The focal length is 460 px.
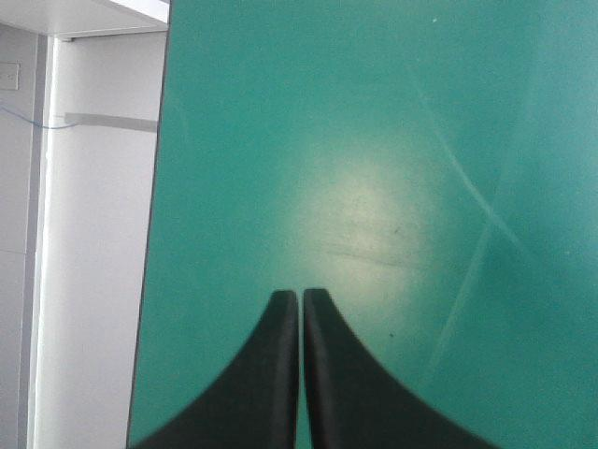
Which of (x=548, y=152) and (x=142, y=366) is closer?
(x=548, y=152)

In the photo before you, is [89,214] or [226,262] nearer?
[226,262]

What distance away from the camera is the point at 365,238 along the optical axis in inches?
8.29

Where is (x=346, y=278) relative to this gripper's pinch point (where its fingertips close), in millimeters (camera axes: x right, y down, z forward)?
(22, 4, 96)

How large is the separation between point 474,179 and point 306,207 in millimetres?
78

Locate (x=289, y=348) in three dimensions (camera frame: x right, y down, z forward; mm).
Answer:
(-1, 28, 88)

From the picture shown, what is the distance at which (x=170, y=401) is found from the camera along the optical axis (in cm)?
27.1

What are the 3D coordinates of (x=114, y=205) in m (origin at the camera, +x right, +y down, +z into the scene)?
(-0.467, 0.010, 1.201)

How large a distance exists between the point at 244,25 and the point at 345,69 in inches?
2.53

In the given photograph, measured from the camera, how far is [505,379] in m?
0.183

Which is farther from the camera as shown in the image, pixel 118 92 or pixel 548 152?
pixel 118 92

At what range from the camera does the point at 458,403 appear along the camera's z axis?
192 mm

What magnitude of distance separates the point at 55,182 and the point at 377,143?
1.322 metres

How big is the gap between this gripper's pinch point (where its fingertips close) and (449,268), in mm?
96

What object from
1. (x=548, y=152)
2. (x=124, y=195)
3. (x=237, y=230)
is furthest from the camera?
(x=124, y=195)

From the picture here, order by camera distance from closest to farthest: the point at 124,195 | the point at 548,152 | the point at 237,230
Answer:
the point at 548,152, the point at 237,230, the point at 124,195

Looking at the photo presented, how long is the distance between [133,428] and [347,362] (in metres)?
0.257

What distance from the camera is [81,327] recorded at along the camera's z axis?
1.274 m

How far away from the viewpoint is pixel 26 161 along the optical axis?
1.361 m

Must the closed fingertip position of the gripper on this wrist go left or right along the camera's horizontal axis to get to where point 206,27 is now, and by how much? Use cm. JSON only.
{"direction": "left", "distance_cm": 5.0}

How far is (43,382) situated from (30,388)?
6.4 cm

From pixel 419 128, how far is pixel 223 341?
0.151 m

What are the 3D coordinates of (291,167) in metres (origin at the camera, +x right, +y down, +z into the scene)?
(-0.002, -0.017, 0.229)

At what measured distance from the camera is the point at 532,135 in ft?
0.578

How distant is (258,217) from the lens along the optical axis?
0.239m

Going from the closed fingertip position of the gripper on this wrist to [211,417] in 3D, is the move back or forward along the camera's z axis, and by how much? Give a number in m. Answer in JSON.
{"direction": "back", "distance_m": 0.054}

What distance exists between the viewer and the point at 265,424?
6.3 centimetres
